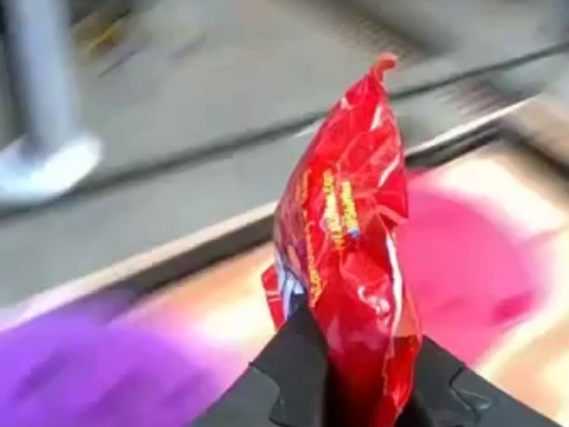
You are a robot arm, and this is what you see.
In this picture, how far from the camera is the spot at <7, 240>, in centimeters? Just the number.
158.5
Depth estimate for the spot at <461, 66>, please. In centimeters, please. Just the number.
303.2
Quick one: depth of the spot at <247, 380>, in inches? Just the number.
2.8
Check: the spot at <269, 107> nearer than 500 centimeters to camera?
yes
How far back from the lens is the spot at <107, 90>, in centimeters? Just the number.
229.3
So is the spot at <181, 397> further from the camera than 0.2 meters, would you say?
yes
